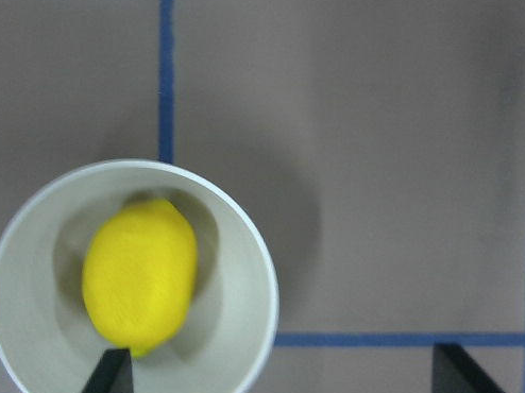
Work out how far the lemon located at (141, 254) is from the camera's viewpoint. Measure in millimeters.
268 mm.
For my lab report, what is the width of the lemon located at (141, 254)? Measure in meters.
0.062 m.
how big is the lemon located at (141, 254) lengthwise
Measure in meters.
0.089 m.
